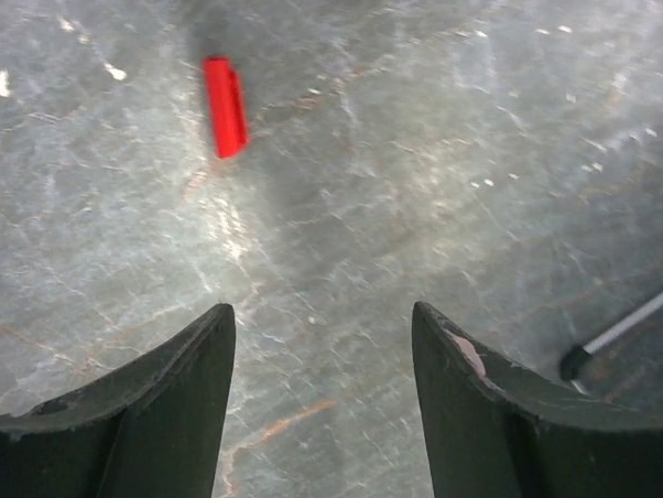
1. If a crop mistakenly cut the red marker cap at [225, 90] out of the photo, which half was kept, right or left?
right
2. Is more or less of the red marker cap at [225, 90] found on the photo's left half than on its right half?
more
